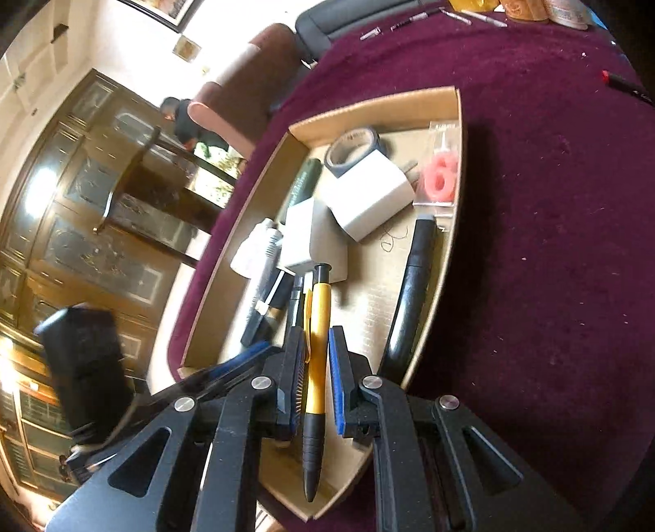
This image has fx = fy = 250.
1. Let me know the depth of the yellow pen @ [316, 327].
0.122 m.
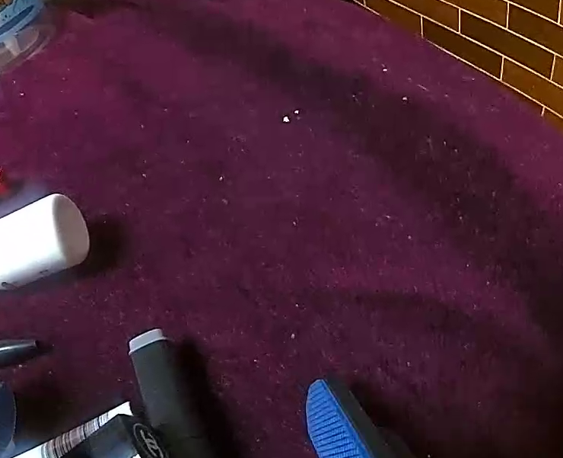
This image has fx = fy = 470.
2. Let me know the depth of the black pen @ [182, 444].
0.106 m.
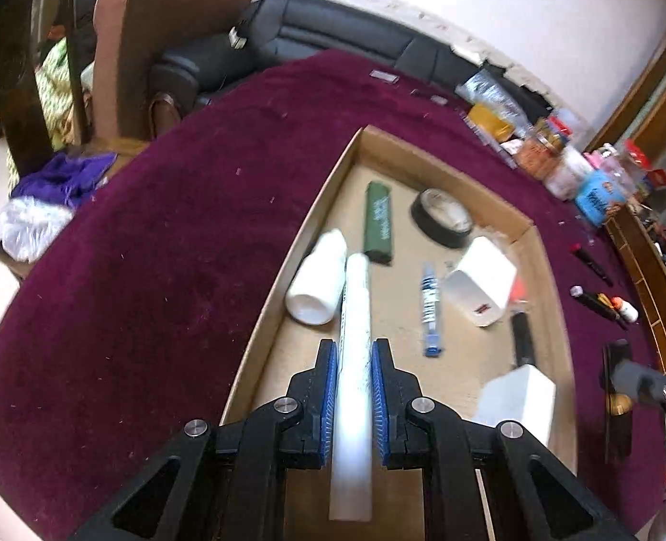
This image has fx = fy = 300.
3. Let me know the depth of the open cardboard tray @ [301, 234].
0.144 m.
